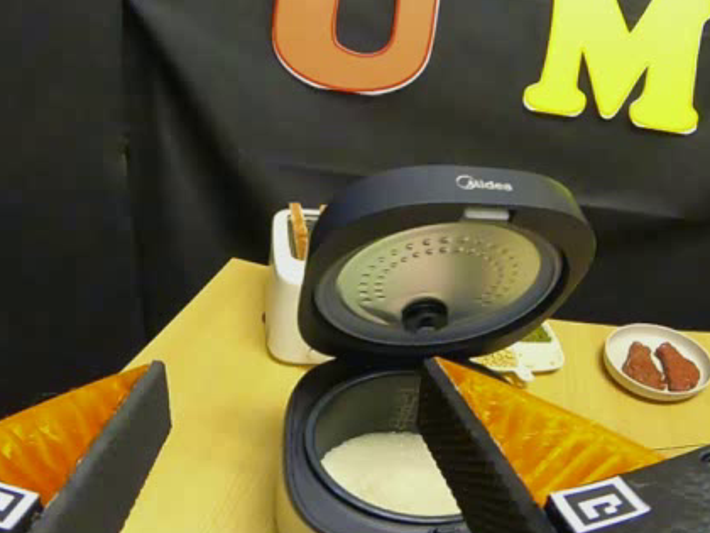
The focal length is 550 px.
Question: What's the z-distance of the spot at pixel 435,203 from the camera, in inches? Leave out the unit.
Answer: 12.7

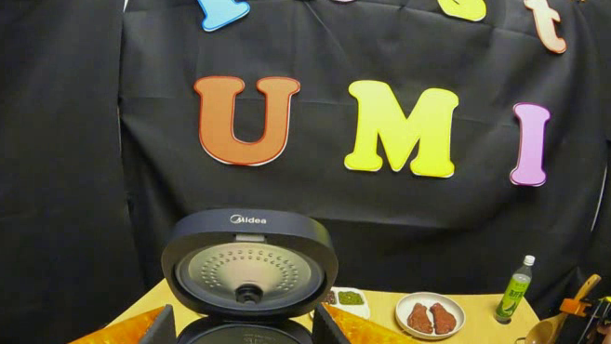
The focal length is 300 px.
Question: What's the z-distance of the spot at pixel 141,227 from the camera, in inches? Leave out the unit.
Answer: 35.5

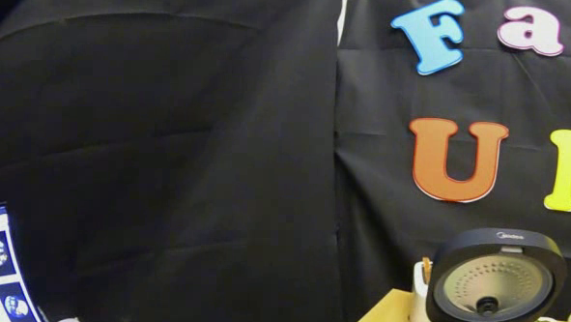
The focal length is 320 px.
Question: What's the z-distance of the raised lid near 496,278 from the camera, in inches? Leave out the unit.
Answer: 13.3

